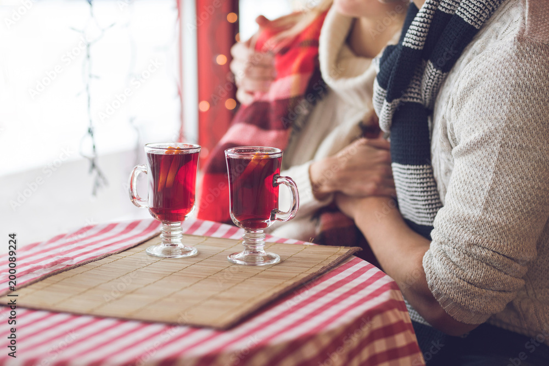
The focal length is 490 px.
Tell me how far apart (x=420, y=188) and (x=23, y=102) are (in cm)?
143

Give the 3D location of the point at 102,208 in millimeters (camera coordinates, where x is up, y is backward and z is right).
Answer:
(-121, -2289, -810)

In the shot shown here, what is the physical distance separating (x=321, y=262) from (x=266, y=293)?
0.16 metres

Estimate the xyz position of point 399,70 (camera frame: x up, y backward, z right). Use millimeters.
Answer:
(235, -1018, 261)

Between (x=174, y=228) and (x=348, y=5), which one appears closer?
(x=174, y=228)

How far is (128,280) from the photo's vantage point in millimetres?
698

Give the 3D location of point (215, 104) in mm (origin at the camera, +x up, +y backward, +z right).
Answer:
(421, -2611, -317)

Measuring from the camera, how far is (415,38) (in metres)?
0.99

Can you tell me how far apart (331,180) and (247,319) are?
2.44ft

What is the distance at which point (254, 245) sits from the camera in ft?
2.62

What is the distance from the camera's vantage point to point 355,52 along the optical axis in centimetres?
155

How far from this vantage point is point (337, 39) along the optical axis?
1472 millimetres

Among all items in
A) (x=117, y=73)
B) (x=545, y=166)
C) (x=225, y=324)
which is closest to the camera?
(x=225, y=324)

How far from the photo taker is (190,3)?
245 centimetres

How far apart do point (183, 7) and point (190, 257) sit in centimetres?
195

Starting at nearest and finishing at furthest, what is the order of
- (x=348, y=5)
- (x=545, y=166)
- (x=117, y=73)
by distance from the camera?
1. (x=545, y=166)
2. (x=348, y=5)
3. (x=117, y=73)

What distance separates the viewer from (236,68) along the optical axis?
174cm

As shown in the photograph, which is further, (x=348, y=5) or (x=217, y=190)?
(x=217, y=190)

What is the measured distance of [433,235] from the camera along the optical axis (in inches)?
33.8

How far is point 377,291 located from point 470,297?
8.8 inches

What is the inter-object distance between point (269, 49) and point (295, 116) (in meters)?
0.32

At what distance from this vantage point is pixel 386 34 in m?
1.44
